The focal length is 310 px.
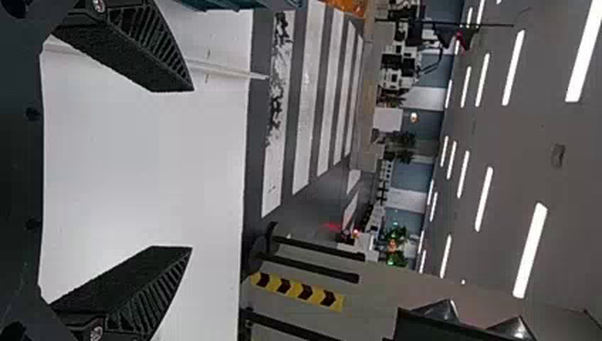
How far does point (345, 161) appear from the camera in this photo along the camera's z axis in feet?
20.369

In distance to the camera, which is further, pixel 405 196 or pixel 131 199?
pixel 405 196

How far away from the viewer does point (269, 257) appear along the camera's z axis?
2530 mm

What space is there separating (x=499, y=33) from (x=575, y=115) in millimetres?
4533

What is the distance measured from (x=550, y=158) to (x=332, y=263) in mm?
2802

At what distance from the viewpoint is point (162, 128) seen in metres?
0.425

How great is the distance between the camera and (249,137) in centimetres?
223.7

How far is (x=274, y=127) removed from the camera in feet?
8.607

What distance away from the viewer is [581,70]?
10.305 feet

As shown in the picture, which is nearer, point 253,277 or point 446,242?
point 253,277

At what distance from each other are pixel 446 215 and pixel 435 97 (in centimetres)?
633.9

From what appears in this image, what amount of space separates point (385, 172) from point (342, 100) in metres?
10.083

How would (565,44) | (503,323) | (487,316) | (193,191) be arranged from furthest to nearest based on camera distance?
(565,44), (487,316), (503,323), (193,191)

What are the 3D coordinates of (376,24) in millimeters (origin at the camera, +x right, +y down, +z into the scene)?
(1496, -2850, 6051)

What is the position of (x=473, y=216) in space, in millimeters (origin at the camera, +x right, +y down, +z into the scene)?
(3571, 988, 6346)

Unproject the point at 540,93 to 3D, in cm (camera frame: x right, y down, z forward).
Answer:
(319.5, -101.7, 407.6)

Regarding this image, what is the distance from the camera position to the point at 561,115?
3.412 m

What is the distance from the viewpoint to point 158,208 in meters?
0.440

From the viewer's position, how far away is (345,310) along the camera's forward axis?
2368mm

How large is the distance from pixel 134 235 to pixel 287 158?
2.639 meters

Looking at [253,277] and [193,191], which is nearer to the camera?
[193,191]

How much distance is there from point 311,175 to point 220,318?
3.299 metres

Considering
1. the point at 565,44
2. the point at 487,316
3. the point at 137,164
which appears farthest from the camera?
the point at 565,44
